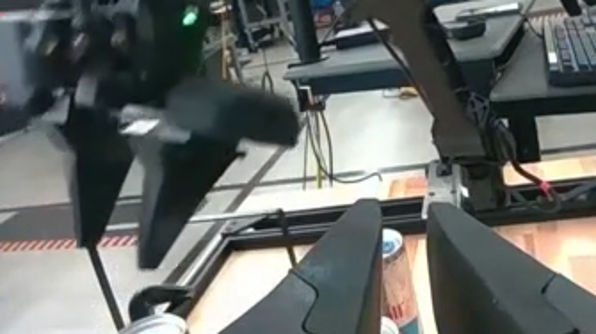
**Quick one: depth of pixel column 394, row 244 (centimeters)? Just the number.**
49.2

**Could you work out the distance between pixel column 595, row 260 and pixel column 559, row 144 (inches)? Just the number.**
80.5

